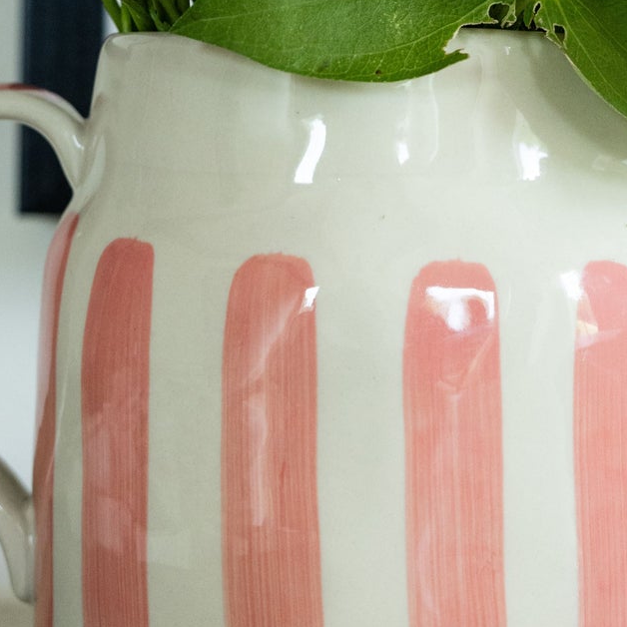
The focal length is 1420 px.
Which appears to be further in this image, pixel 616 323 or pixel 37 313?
pixel 37 313

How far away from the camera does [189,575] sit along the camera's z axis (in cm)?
34

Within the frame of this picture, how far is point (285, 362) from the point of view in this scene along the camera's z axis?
12.9 inches

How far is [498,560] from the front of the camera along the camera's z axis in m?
0.34

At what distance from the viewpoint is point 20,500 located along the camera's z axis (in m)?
0.41

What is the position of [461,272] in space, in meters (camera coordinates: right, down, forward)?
(0.03, -0.01, 0.33)

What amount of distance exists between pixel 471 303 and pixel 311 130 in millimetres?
54

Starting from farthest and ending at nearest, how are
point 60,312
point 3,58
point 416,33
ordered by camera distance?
point 3,58 > point 60,312 > point 416,33

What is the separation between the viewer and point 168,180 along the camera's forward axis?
34 cm

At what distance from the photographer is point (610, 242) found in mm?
345

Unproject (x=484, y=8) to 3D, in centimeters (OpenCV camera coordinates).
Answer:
(4, -7, 32)

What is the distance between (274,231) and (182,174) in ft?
0.09

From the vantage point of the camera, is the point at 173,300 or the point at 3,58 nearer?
the point at 173,300

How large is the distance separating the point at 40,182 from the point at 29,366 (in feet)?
0.28

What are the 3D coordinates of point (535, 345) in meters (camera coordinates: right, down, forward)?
(0.05, 0.01, 0.33)

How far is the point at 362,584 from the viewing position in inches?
13.0

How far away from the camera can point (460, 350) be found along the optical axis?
1.08 ft

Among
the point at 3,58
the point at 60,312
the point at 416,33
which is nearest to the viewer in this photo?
the point at 416,33

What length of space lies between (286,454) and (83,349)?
6 centimetres

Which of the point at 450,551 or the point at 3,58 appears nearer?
the point at 450,551

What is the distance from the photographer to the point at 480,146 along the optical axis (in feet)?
1.09

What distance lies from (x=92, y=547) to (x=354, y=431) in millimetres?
79

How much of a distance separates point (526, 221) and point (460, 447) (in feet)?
0.18
